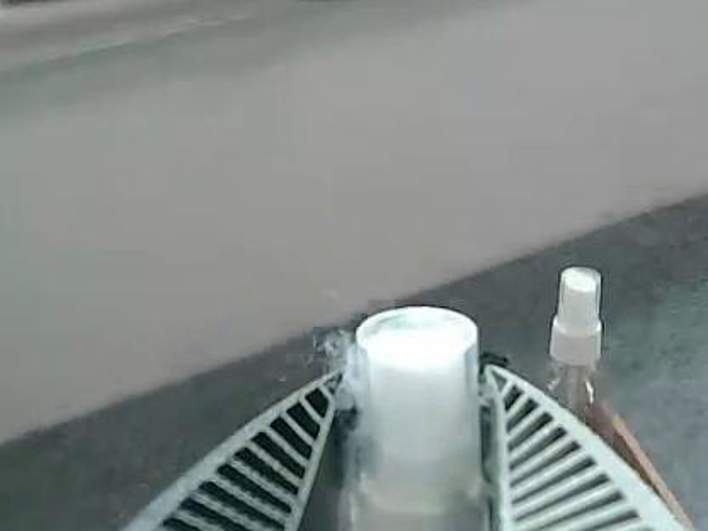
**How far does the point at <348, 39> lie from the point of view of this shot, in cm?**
Approximately 46.3 cm

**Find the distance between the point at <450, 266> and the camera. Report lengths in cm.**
Approximately 58.1 cm

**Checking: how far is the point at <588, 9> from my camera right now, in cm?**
Approximately 51.9 cm

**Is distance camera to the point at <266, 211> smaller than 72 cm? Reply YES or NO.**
YES

